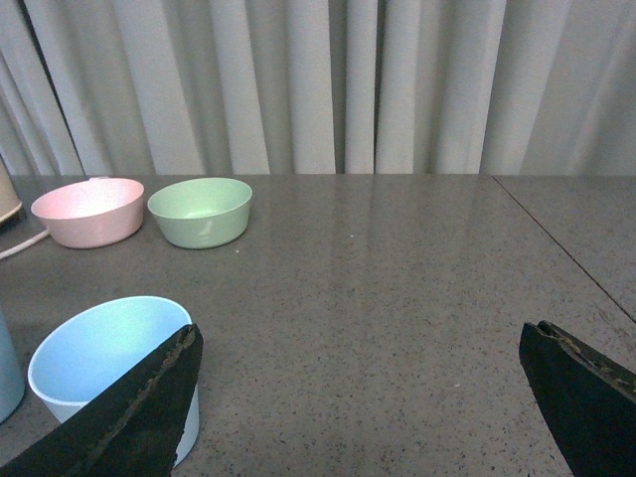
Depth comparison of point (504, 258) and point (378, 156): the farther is point (378, 156).
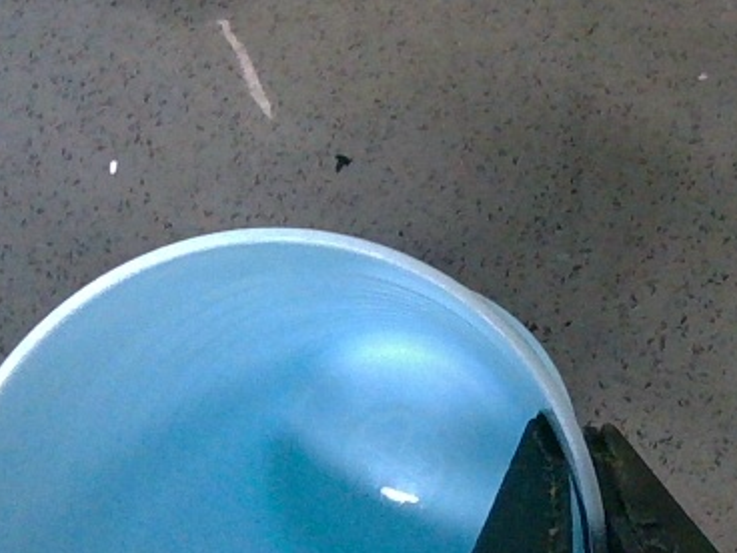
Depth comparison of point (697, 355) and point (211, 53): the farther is point (211, 53).
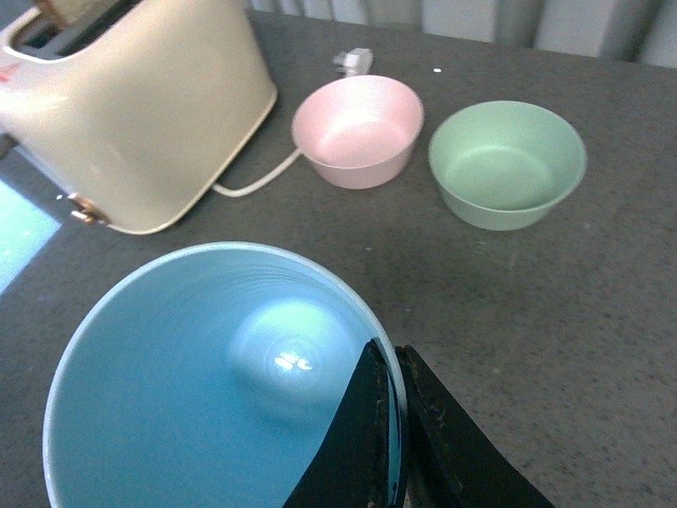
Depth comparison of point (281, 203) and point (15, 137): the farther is point (281, 203).
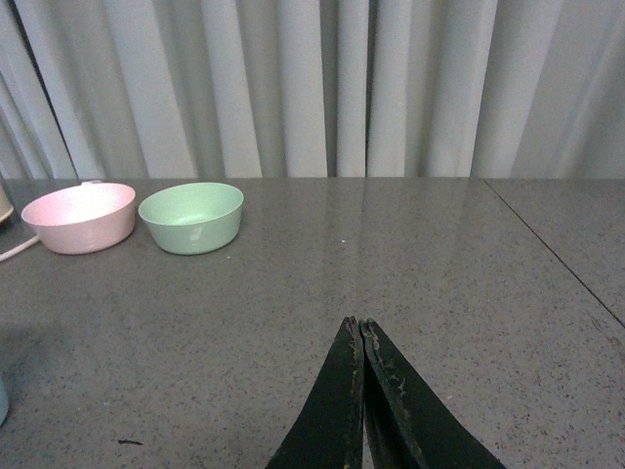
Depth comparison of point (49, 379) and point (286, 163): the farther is point (286, 163).
